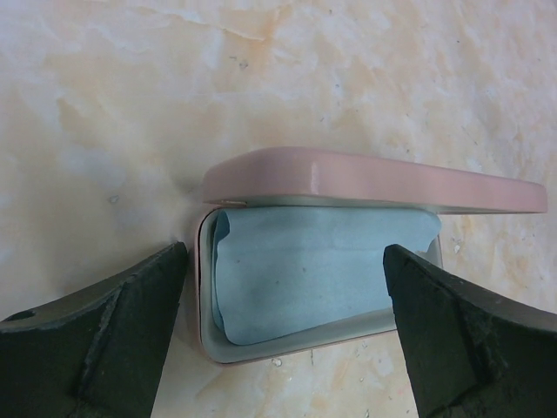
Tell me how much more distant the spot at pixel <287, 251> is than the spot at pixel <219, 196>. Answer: 3.5cm
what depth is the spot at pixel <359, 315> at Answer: 18.7cm
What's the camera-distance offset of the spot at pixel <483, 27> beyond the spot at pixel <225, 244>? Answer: 19.0cm
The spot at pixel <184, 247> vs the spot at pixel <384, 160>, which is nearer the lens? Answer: the spot at pixel <384, 160>
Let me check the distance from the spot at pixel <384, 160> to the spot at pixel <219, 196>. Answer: 5.7cm
